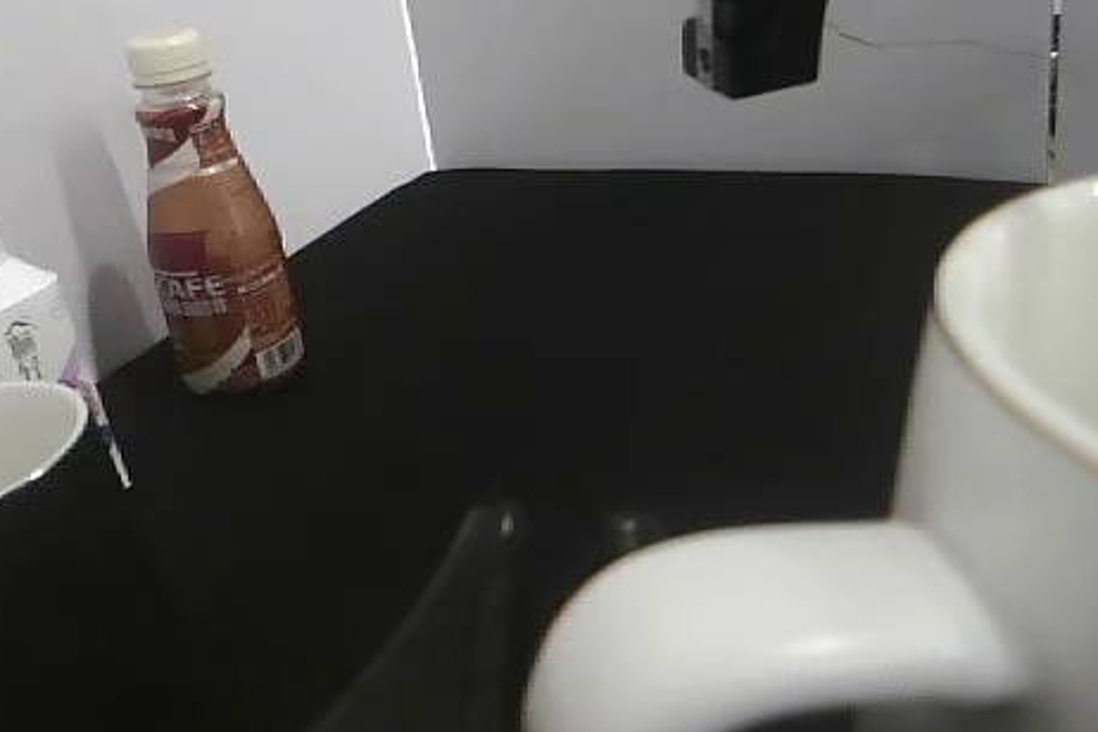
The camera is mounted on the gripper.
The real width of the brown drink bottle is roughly 4.9 cm.
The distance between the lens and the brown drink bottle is 50.3 cm.
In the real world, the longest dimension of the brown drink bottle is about 15.5 cm.
